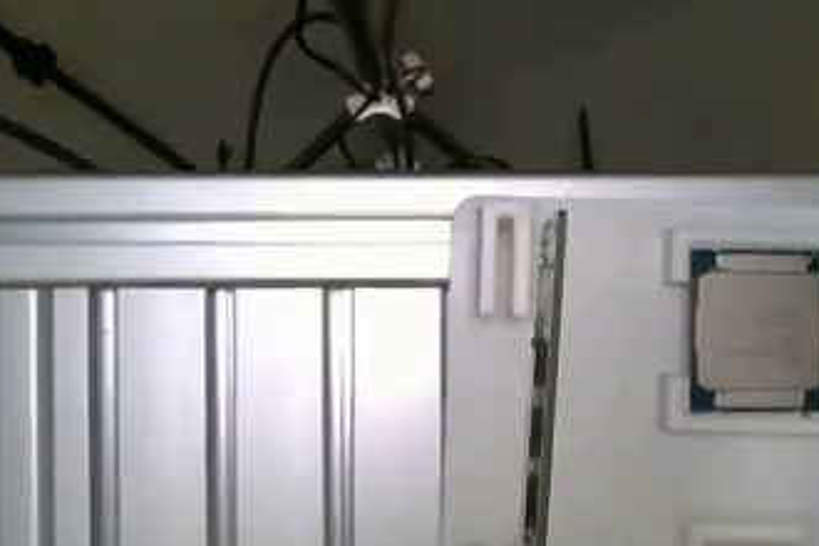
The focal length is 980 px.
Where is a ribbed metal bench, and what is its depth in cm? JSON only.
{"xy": [33, 519], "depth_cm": 32.4}
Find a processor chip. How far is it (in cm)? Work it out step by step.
Position in the image: (758, 331)
Edges: (759, 249), (759, 410)
Span in the image = 410 - 249 = 161 px
Actual span ≈ 5.1 cm
Depth = focal length × actual span / span in the image = 980 × 5.1 / 161 = 31.0 cm
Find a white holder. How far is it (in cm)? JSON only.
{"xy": [651, 544], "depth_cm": 31.7}
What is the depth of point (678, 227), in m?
0.317
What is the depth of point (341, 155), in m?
0.948
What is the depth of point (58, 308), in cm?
32.5
